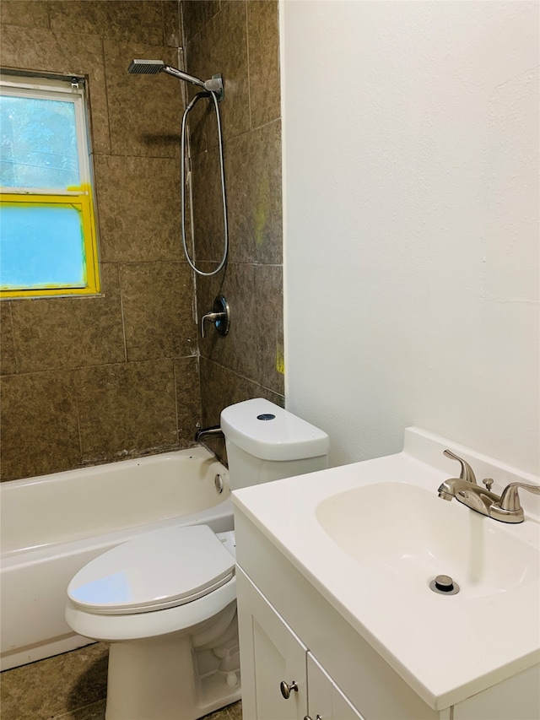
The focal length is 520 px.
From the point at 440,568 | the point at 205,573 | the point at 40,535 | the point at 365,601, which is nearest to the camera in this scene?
the point at 365,601

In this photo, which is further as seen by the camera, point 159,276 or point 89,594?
point 159,276

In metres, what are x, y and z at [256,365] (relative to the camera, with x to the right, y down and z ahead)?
(-0.05, 0.02, 1.95)

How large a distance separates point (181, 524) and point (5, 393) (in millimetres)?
1033

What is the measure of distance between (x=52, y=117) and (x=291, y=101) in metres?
1.27

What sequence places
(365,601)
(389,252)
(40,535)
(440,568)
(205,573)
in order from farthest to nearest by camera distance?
(40,535)
(205,573)
(389,252)
(440,568)
(365,601)

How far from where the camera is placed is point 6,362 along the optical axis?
7.32 ft

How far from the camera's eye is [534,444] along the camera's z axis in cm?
90

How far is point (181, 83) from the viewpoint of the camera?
92.7 inches

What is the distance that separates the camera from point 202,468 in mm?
2438

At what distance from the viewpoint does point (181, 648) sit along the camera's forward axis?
1512 millimetres

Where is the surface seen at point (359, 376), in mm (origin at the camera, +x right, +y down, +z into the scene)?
(232, 42, 1354)

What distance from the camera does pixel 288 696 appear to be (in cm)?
91

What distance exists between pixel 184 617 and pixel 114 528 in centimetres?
112

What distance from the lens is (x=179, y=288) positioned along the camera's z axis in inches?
99.5

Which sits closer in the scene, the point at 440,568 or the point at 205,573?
the point at 440,568

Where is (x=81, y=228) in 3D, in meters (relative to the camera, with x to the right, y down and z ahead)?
(-0.85, -0.59, 2.35)

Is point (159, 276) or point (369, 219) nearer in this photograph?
point (369, 219)

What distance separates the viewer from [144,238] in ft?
7.92

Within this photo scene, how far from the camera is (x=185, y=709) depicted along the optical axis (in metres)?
1.54

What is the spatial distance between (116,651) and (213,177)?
174 cm

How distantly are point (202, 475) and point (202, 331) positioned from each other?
2.24ft

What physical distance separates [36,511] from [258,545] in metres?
1.64
